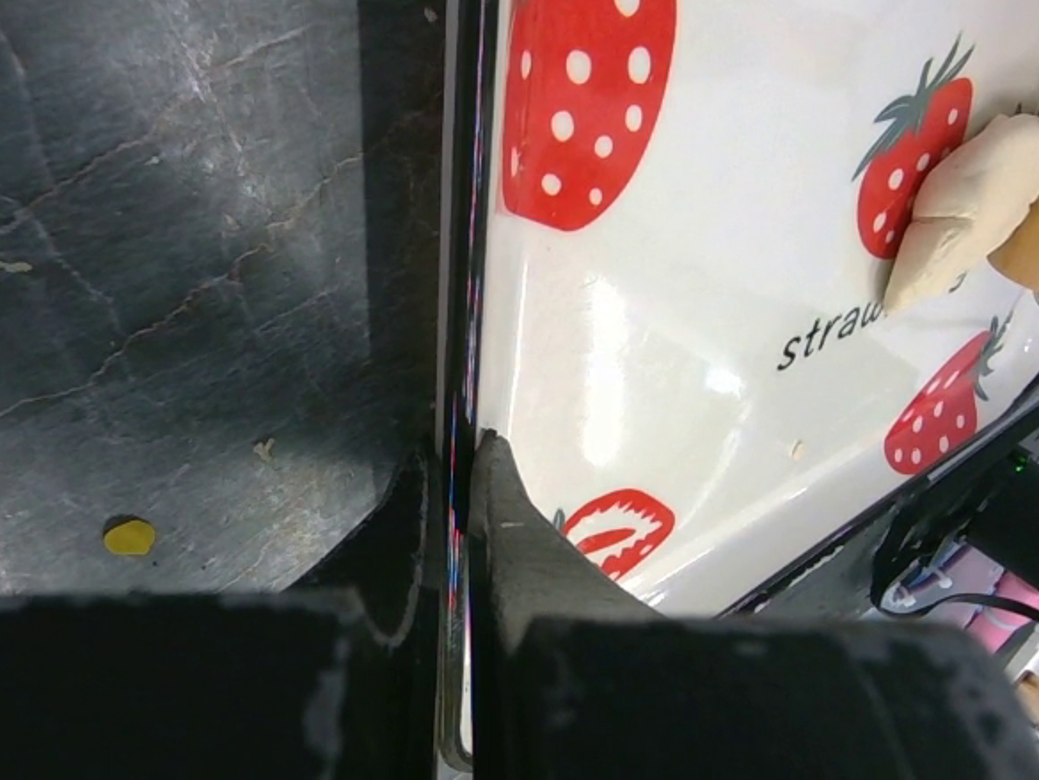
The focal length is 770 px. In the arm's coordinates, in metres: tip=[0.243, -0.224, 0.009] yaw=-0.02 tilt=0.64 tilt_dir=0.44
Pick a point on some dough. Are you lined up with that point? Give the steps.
Dough: pixel (981, 185)
Going straight down, the gripper lands at: (443, 436)
Offset right in the picture ≈ 0.166 m
Offset up in the picture ≈ 0.020 m
Picture right, in the arm's axes = (cos(yaw), sin(yaw)) = (cos(-0.02), sin(-0.02)) = (1.000, -0.020)
Picture up, in the arm's axes = (-sin(yaw), cos(yaw)) = (0.020, 1.000)
Move = offset right × picture right + offset up × picture up = 0.166 × (1.000, -0.020) + 0.020 × (0.020, 1.000) = (0.166, 0.017) m
Goal = tip + move = (0.243, -0.224) + (0.166, 0.017) = (0.409, -0.207) m
Distance to move = √(0.166² + 0.017²) = 0.167 m
Lined up (within 0.02 m)? 0.167 ≥ 0.02, so no
